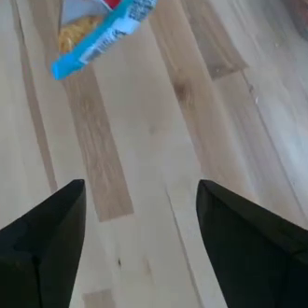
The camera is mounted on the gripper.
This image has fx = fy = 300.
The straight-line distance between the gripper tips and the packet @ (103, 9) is 13.6 cm.
